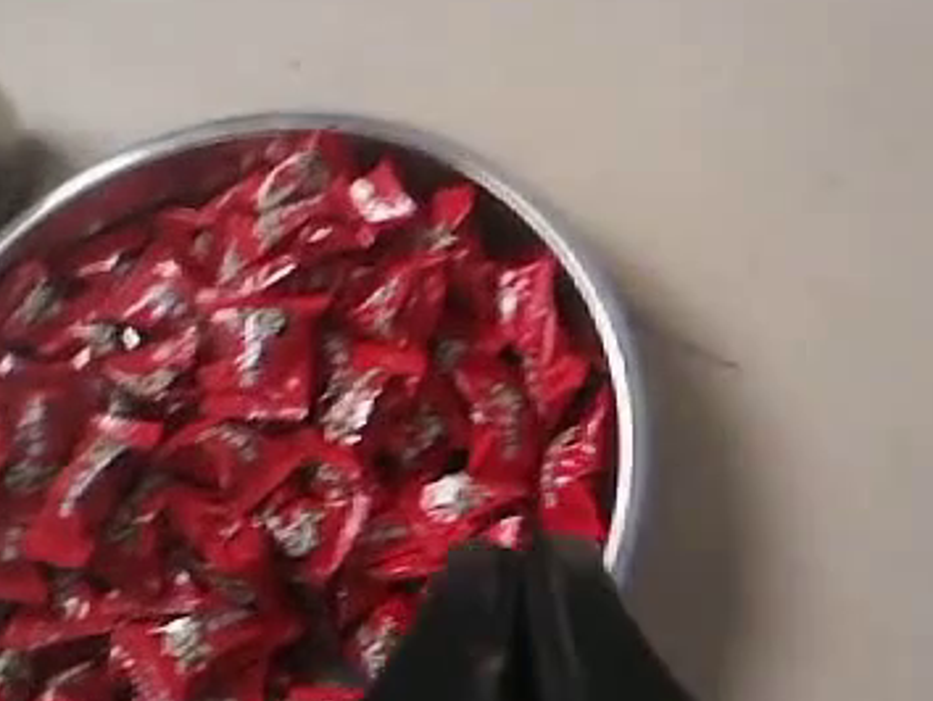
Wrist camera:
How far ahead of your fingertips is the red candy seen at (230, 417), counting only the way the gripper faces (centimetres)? 25
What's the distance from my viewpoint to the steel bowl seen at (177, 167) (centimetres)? 43
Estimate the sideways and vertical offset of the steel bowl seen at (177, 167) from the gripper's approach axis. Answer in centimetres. left 11, then down 4
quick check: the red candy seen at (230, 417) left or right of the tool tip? left
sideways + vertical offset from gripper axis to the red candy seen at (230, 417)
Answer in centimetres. left 9, then down 10
